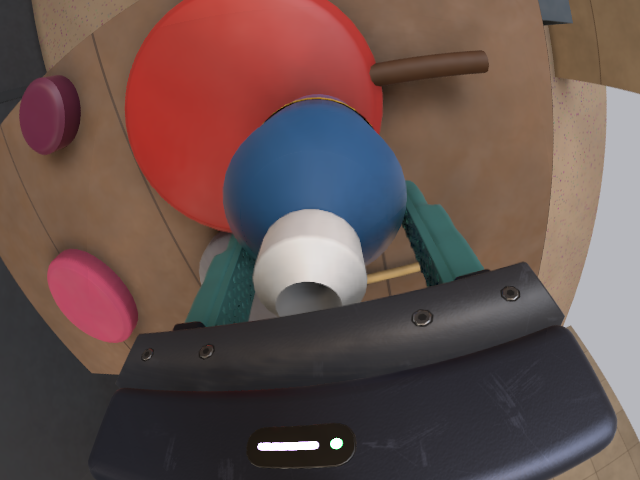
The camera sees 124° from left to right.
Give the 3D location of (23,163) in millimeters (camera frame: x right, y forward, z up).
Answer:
(-454, 281, 117)

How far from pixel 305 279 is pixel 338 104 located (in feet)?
0.382

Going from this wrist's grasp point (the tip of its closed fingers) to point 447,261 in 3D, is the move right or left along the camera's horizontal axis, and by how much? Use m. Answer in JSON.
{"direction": "right", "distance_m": 0.036}

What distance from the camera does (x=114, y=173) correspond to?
0.301 meters

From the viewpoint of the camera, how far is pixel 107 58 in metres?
0.229

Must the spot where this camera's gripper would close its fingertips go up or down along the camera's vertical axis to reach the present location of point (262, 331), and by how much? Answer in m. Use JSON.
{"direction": "down", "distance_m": 0.034}

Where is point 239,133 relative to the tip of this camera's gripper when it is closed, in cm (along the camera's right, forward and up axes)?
(-7.4, 9.1, 8.1)

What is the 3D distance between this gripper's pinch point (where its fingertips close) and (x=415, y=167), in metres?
0.193

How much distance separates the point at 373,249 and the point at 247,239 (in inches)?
1.84

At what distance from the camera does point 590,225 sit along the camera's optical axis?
4.027 feet

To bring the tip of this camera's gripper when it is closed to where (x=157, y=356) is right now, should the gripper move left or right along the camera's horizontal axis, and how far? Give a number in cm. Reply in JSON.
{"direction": "left", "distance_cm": 4.7}

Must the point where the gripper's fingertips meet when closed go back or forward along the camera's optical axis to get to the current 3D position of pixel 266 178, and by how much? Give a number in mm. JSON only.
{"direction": "back", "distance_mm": 59}

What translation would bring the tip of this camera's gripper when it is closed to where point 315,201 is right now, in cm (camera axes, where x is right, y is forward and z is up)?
(-0.5, -6.6, -0.1)

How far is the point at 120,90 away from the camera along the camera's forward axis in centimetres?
25.0

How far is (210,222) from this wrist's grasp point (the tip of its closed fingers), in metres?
0.181

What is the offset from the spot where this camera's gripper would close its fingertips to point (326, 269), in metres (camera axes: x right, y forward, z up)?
(-0.002, -0.086, -0.019)

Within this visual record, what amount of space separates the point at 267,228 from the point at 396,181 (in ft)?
0.169

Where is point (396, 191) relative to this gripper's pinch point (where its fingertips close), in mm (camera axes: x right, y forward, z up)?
(25, -44, 6)

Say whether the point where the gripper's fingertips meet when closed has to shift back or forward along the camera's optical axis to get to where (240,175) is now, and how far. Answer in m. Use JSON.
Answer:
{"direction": "back", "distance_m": 0.049}

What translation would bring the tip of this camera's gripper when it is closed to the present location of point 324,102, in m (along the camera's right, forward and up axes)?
(-0.001, -0.013, 0.057)
